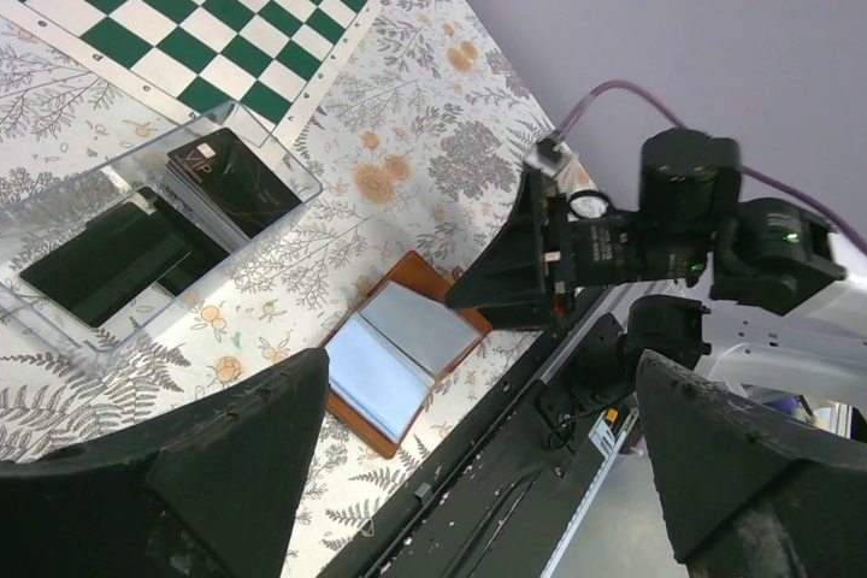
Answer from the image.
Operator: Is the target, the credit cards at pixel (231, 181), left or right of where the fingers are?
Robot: left
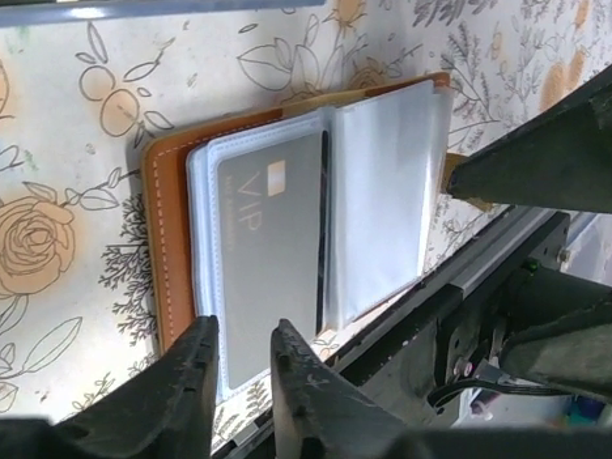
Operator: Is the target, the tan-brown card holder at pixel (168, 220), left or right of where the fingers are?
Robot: left
